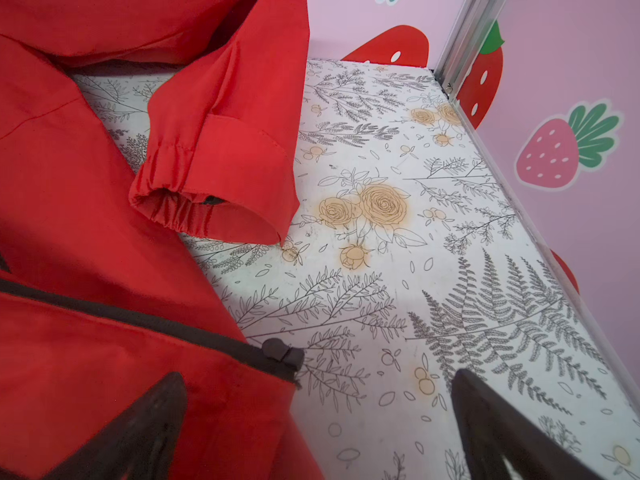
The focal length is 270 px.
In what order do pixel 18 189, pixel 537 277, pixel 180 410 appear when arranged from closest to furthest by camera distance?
pixel 180 410, pixel 18 189, pixel 537 277

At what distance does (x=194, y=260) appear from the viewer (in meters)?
0.18

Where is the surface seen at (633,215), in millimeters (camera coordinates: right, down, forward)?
(240, -18, 208)

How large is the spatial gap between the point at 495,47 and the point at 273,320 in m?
0.40

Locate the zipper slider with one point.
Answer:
(282, 350)

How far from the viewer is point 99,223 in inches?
6.34

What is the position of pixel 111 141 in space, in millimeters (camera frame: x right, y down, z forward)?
(-160, -71, 202)

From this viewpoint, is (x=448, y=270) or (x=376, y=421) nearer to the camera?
(x=376, y=421)

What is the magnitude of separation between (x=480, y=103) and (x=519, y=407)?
34.1 cm

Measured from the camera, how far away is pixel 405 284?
7.36 inches

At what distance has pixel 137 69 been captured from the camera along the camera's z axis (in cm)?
28.0

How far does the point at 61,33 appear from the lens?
0.682 ft

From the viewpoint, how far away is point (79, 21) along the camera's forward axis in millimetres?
206

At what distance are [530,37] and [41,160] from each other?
453 mm

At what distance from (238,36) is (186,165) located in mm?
98

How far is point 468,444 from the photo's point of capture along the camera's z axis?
0.09 m

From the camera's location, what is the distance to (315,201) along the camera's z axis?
0.22 metres

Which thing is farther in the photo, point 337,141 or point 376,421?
point 337,141
